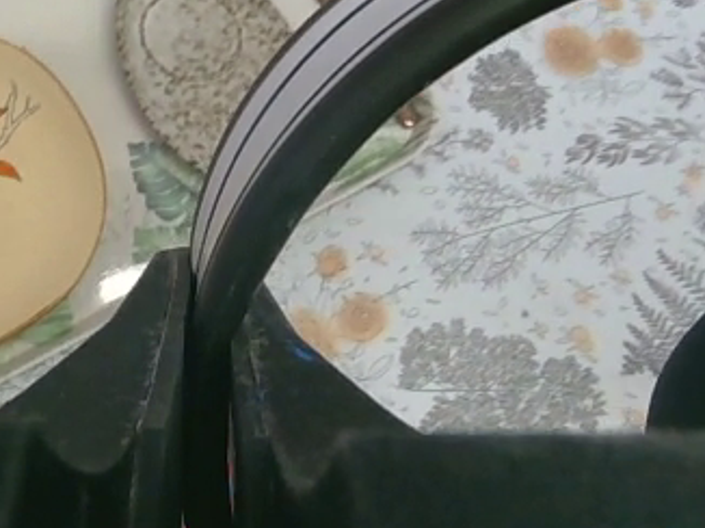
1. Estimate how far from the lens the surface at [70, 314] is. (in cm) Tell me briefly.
Depth: 48.1 centimeters.
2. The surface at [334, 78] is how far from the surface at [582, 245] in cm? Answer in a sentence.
The distance is about 50.4 centimeters.
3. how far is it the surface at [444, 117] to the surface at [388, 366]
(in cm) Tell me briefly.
Best guess: 17.3 centimeters.
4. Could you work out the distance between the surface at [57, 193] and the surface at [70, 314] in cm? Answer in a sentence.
That's roughly 7.1 centimeters.
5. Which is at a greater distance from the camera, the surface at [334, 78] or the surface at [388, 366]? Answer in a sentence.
It's the surface at [388, 366].
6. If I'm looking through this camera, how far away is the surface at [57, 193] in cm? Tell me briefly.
Looks like 47.7 centimeters.
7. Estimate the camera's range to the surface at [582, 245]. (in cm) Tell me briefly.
Roughly 58.8 centimeters.
